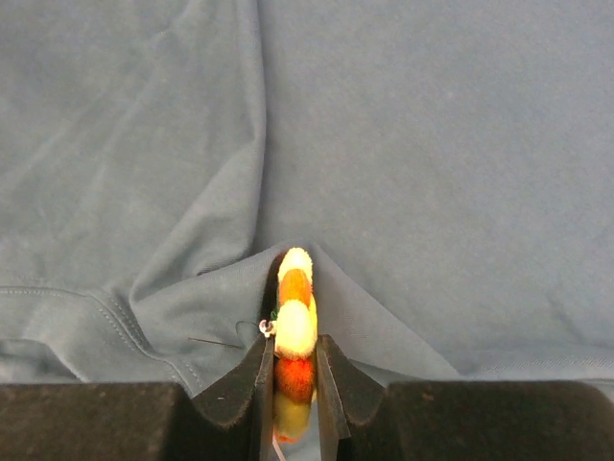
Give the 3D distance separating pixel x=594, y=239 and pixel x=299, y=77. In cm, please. Around 15.3 cm.
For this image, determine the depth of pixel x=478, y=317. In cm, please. Around 18.7 cm.
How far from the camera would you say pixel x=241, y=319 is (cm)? Around 16.5 cm.
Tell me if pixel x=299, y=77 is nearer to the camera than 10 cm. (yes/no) No.
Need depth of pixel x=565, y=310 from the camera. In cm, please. Around 18.6 cm.
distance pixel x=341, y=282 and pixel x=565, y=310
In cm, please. Around 10.4 cm.
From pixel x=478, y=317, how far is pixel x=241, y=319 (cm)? Around 10.5 cm.
